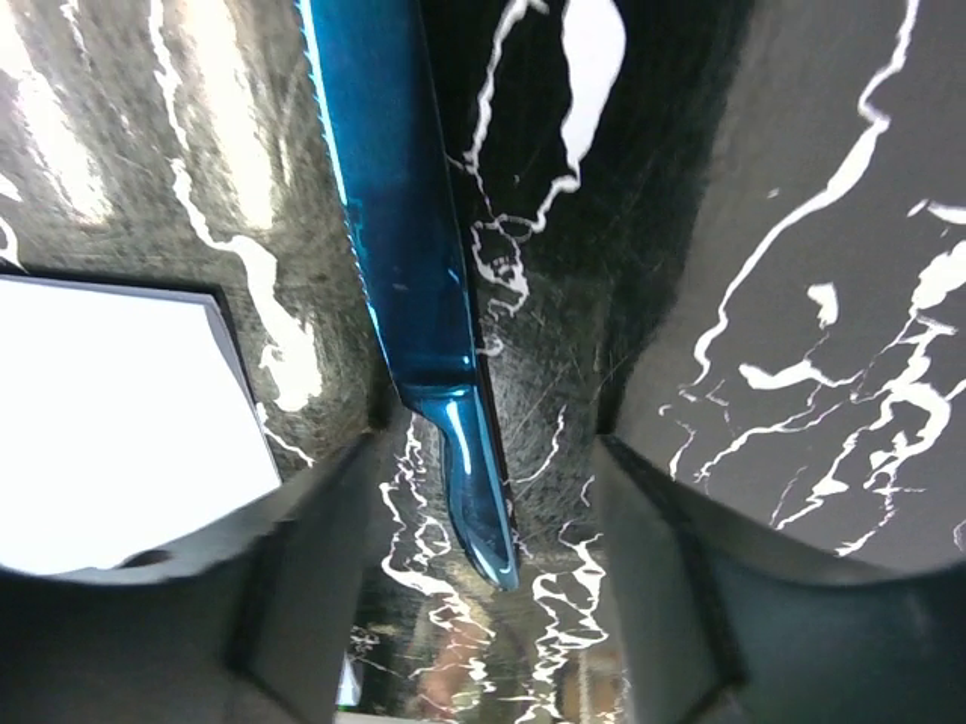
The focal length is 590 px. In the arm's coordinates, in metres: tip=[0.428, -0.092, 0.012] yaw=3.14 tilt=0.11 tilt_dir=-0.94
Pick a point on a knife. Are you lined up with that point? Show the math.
Knife: pixel (367, 53)
Where the gripper would land: (481, 445)
Offset right in the image ≈ -0.014 m
Offset up in the image ≈ 0.093 m
Image right, in the arm's axes = (cos(yaw), sin(yaw)) = (cos(3.14), sin(3.14)) = (-1.000, 0.002)
Image up, in the arm's axes = (-sin(yaw), cos(yaw)) = (-0.002, -1.000)
Move = offset right × image right + offset up × image up = -0.014 × (-1.000, 0.002) + 0.093 × (-0.002, -1.000) = (0.014, -0.093) m
Target = tip + move = (0.428, -0.092) + (0.014, -0.093) = (0.442, -0.185) m
Length of the move = √(0.014² + (-0.093)²) = 0.094 m
Lined up (within 0.02 m)? 0.094 ≥ 0.02, so no
